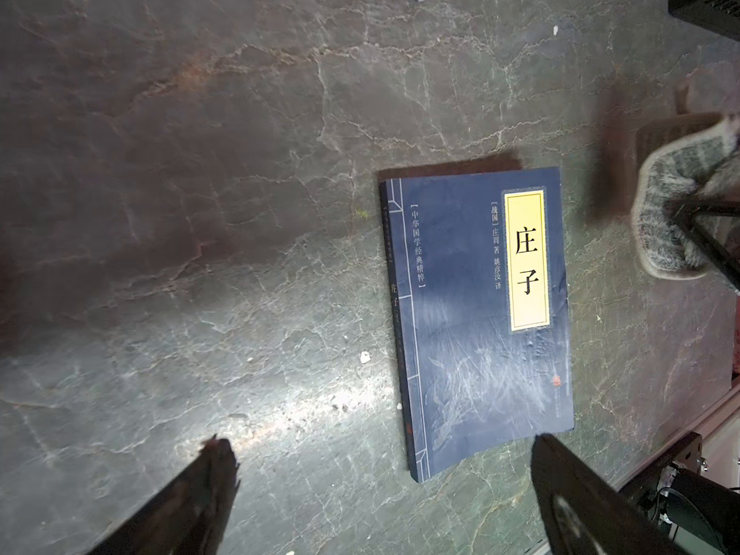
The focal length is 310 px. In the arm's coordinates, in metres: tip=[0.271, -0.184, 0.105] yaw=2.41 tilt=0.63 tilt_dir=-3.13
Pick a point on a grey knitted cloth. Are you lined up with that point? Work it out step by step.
Grey knitted cloth: at (703, 155)
Where the gripper would land if lowered vertically: (306, 361)
Offset right in the image ≈ 0.264 m
Offset up in the image ≈ 0.122 m
Image right, in the arm's axes = (cos(yaw), sin(yaw)) = (cos(2.41), sin(2.41)) = (-0.744, 0.668)
Image up, in the arm's axes = (-sin(yaw), cos(yaw)) = (-0.668, -0.744)
Move = offset right × image right + offset up × image up = 0.264 × (-0.744, 0.668) + 0.122 × (-0.668, -0.744) = (-0.278, 0.086) m
New position = tip + move = (0.271, -0.184) + (-0.278, 0.086) = (-0.007, -0.098) m
Length of the move = √((-0.278)² + 0.086²) = 0.291 m
Lined up (within 0.02 m)? 0.291 ≥ 0.02, so no
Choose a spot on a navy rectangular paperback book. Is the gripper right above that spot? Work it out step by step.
Navy rectangular paperback book: at (472, 230)
Where the gripper would land if lowered vertically: (306, 361)
Offset right in the image ≈ 0.110 m
Offset up in the image ≈ 0.072 m
Image right, in the arm's axes = (cos(yaw), sin(yaw)) = (cos(2.41), sin(2.41)) = (-0.744, 0.668)
Image up, in the arm's axes = (-sin(yaw), cos(yaw)) = (-0.668, -0.744)
Move = offset right × image right + offset up × image up = 0.110 × (-0.744, 0.668) + 0.072 × (-0.668, -0.744) = (-0.130, 0.020) m
New position = tip + move = (0.271, -0.184) + (-0.130, 0.020) = (0.141, -0.164) m
Length of the move = √((-0.130)² + 0.020²) = 0.132 m
Lined up (within 0.02 m)? 0.132 ≥ 0.02, so no
